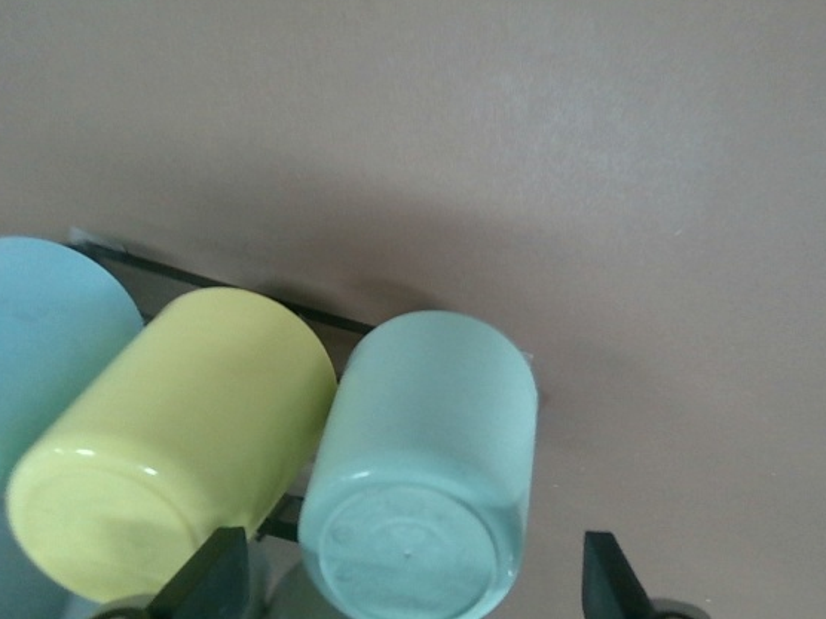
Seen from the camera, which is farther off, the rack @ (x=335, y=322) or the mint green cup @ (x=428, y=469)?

the rack

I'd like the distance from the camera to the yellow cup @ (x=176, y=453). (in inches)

~5.4in

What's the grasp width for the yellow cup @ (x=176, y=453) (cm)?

~6.1cm

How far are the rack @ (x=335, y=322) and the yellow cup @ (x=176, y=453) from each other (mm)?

~158mm

